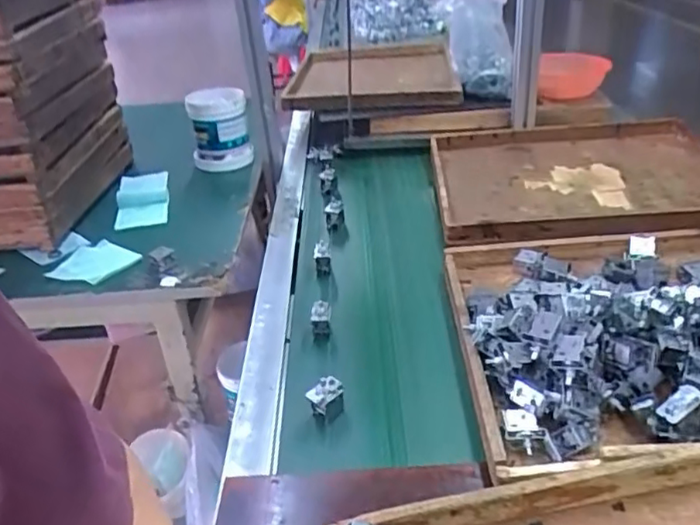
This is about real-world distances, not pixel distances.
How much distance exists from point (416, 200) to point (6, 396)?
2.965 feet

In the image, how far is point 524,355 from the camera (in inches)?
25.03

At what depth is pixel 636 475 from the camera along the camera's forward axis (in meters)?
0.481

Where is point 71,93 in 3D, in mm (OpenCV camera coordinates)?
(-461, -280, 1012)

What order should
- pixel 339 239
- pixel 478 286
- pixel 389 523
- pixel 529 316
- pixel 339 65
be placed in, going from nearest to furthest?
1. pixel 389 523
2. pixel 529 316
3. pixel 478 286
4. pixel 339 239
5. pixel 339 65

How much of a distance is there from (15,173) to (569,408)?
2.635ft

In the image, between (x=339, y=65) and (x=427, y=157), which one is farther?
(x=339, y=65)

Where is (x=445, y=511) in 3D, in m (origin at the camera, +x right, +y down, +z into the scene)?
(0.078, 0.202, 0.496)

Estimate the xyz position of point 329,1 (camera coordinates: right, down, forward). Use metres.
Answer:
(-0.079, -1.001, 2.341)

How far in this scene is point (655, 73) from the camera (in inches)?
69.31

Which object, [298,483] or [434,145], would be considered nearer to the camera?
[298,483]

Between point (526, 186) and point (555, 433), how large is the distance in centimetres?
53.2

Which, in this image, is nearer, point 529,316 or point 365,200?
point 529,316

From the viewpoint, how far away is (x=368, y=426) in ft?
2.222

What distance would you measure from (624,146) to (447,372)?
0.567m

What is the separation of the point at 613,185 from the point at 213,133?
72.0 centimetres

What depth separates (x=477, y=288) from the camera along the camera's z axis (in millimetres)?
807

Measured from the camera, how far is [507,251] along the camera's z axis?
83.5cm

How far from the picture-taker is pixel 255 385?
2.295 ft

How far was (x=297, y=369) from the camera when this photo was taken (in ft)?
2.460

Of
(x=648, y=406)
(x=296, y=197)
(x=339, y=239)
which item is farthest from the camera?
(x=296, y=197)

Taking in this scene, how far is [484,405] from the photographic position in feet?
2.003

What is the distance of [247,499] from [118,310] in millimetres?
394
